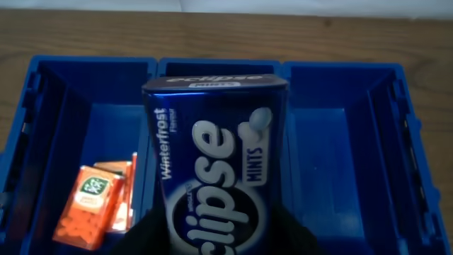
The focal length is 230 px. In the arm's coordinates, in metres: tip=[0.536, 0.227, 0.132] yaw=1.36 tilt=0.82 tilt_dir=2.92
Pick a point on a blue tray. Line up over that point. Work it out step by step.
Blue tray: pixel (340, 67)
Spot straight below the gripper: (225, 200)
Error right in the image ≈ 0.093 m
Error up in the image ≈ 0.108 m
Image right, in the arm's axes = (cos(yaw), sin(yaw)) = (cos(1.36), sin(1.36)) = (0.209, 0.978)
Image up, in the arm's axes = (-sin(yaw), cos(yaw)) = (-0.978, 0.209)
Move = error right × image right + error up × image up = 0.093 × (0.209, 0.978) + 0.108 × (-0.978, 0.209) = (-0.086, 0.114) m
Goal = tip + move = (0.536, 0.227) + (-0.086, 0.114) = (0.450, 0.341) m
Length of the move = √((-0.086)² + 0.114²) = 0.143 m
Lined up already (within 0.02 m)? 0.143 ≥ 0.02, so no
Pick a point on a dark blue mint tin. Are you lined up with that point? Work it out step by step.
Dark blue mint tin: pixel (215, 163)
Spot straight below the gripper: (225, 200)
Error right in the image ≈ -0.004 m
Error up in the image ≈ 0.008 m
Image right, in the arm's axes = (cos(yaw), sin(yaw)) = (cos(1.36), sin(1.36)) = (0.209, 0.978)
Image up, in the arm's axes = (-sin(yaw), cos(yaw)) = (-0.978, 0.209)
Move = error right × image right + error up × image up = -0.004 × (0.209, 0.978) + 0.008 × (-0.978, 0.209) = (-0.009, -0.002) m
Goal = tip + move = (0.536, 0.227) + (-0.009, -0.002) = (0.527, 0.225) m
Length of the move = √((-0.009)² + (-0.002)²) = 0.009 m
Lined up (within 0.02 m)? 0.009 < 0.02, so yes
